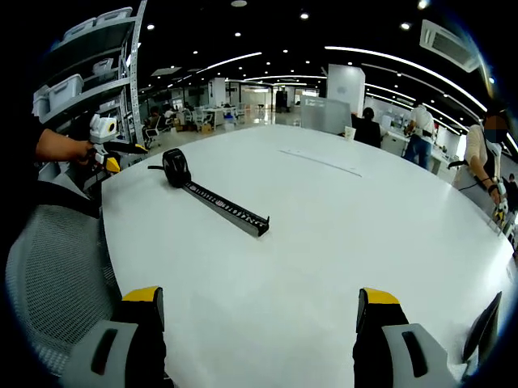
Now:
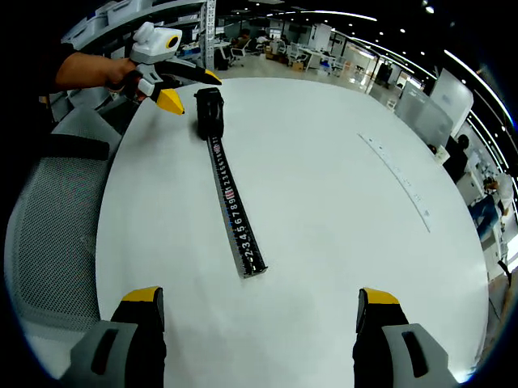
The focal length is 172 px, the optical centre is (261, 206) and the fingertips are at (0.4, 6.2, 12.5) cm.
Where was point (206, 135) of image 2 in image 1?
[180, 184]
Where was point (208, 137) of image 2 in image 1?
[182, 184]
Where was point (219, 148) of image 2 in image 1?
[195, 186]
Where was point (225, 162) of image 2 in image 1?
[204, 191]
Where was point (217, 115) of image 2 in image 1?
[184, 169]
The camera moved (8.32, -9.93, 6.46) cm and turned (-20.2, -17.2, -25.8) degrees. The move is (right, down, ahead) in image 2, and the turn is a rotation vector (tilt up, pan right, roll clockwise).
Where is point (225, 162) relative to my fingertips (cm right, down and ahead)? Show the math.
Same point in image 1: (204, 191)
Lens distortion: small
Corrected for the turn = (204, 191) rotated by (20.2, 17.2, 25.8) degrees = (280, 115)
Shift in x = 280 - 225 = 55 px
Pixels from centre = 280 - 261 = 19 px
Depth = (focal length * move right - pixels from centre * move ahead) / shift = (172 * 8.32 - 19 * 6.46) / 55 = (1431.04 - 122.74) / 55 = 1308.3 / 55 = 23.8 cm
Right of the camera: about -5.2 cm
Down from the camera: about -6.4 cm
From the fingertips = (right, down, depth) - fingertips = (-5.2, -6.4, 23.8) - (0.4, 6.2, 12.5) = (-5.6, -12.6, 11.3) cm
Between the fingers? no
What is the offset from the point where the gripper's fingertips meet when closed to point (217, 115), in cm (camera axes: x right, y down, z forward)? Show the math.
Same point in image 1: (184, 169)
Lens distortion: noticeable, but triangulation still works here
Corrected for the turn = (184, 169) rotated by (20.2, 17.2, 25.8) degrees = (271, 81)
Shift in x = 271 - 217 = 54 px
Pixels from centre = 271 - 261 = 10 px
Depth = (focal length * move right - pixels from centre * move ahead) / shift = (172 * 8.32 - 10 * 6.46) / 54 = (1431.04 - 64.6) / 54 = 1366.44 / 54 = 25.3 cm
Right of the camera: about -7.4 cm
Down from the camera: about -15.2 cm
From the fingertips = (right, down, depth) - fingertips = (-7.4, -15.2, 25.3) - (0.4, 6.2, 12.5) = (-7.8, -21.4, 12.8) cm
Between the fingers? no
